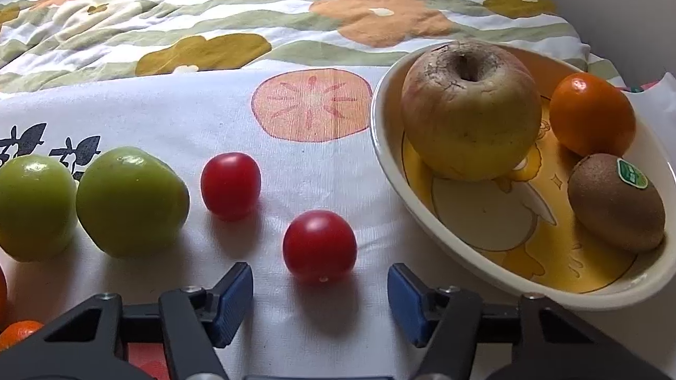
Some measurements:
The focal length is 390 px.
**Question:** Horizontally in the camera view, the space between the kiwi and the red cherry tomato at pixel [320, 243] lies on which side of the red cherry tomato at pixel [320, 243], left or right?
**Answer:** right

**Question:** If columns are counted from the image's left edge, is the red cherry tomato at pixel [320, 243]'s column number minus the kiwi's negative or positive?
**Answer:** negative

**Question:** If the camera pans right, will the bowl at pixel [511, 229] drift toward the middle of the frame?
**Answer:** yes

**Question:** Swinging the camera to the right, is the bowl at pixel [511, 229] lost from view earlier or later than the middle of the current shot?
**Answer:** later

